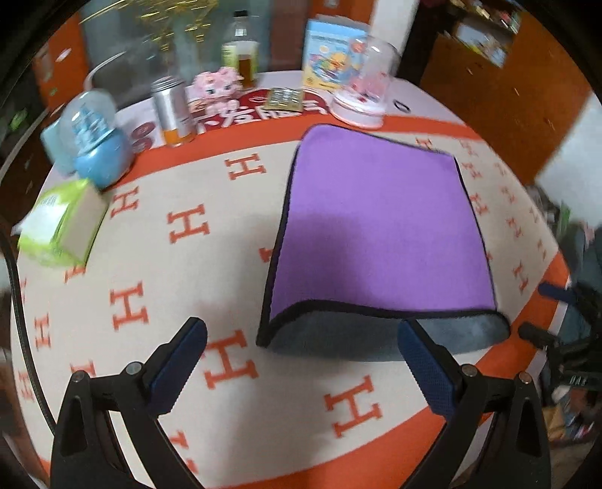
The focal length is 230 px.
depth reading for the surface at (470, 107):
1218 millimeters.
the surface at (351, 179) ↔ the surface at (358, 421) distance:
267 millimeters.
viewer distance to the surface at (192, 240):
221 millimeters.
